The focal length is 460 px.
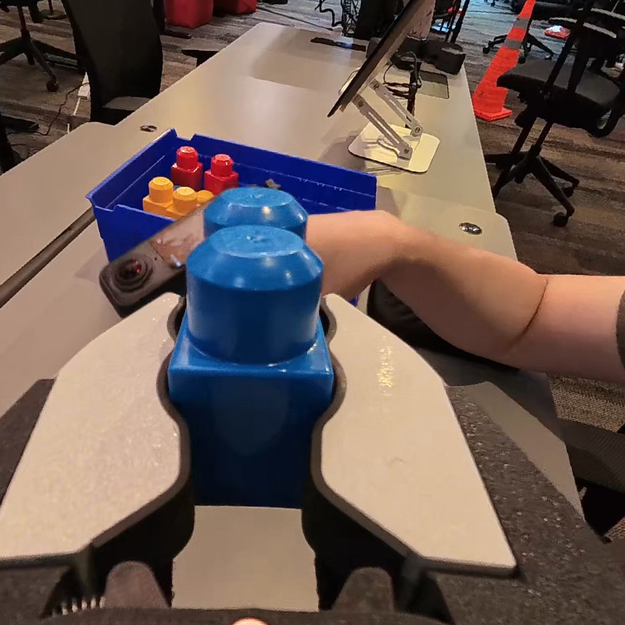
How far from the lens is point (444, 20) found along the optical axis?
164.16 inches

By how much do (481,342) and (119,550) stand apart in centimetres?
44.9

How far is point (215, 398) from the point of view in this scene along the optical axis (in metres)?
0.087

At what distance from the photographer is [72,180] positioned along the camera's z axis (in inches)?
25.77

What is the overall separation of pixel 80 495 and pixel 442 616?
0.173ft

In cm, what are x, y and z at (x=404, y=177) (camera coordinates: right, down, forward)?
(17.3, -26.4, 94.8)

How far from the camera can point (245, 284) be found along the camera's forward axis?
80 mm

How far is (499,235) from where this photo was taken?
76.2cm

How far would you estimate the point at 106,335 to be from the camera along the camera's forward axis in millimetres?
101

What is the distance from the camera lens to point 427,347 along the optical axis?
1.737 feet

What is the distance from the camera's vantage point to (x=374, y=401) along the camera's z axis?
91 millimetres

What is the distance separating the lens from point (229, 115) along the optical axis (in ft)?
3.368

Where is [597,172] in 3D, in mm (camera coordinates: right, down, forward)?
(1704, -846, 3088)

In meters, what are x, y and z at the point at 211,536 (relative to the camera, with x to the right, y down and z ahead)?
(-0.076, 0.166, 0.326)
